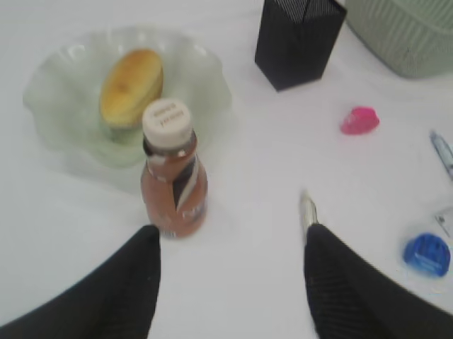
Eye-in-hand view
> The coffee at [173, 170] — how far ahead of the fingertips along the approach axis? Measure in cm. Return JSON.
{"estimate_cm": 12.7}
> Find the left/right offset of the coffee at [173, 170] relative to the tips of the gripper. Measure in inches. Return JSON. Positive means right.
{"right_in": -1.6}
